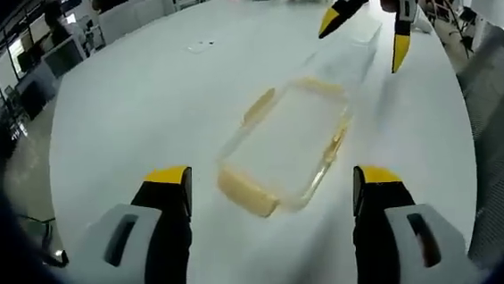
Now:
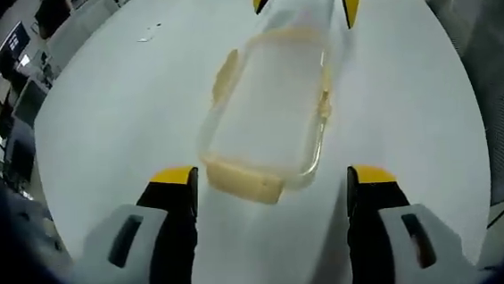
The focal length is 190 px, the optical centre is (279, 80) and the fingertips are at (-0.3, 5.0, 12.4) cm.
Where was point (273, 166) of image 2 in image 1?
[273, 187]
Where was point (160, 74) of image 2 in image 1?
[201, 87]
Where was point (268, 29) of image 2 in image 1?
[306, 76]
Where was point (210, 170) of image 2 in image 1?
[222, 175]
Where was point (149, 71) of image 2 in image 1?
[191, 81]
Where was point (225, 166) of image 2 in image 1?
[234, 176]
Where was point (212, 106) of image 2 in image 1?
[240, 128]
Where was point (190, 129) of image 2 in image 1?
[215, 140]
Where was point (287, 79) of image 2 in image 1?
[309, 123]
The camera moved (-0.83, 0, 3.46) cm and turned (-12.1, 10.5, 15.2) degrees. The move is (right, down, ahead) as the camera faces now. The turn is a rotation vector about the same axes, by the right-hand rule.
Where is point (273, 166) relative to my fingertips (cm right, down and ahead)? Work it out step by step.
Same point in image 1: (273, 187)
Lens distortion: too large to triangulate
Estimated depth ≈ 14.3 cm
Right of the camera ≈ -0.5 cm
Down from the camera ≈ 7.0 cm
From the fingertips = (right, down, depth) − fingertips = (-0.5, 7.0, 14.3) − (-0.3, 5.0, 12.4) = (-0.2, 2.0, 1.9) cm
Between the fingers? no
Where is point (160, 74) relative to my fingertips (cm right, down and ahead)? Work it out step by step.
Same point in image 1: (201, 87)
Lens distortion: too large to triangulate
Estimated depth ≈ 23.9 cm
Right of the camera ≈ -17.6 cm
Down from the camera ≈ -0.9 cm
From the fingertips = (right, down, depth) − fingertips = (-17.6, -0.9, 23.9) − (-0.3, 5.0, 12.4) = (-17.3, -5.9, 11.5) cm
Between the fingers? no
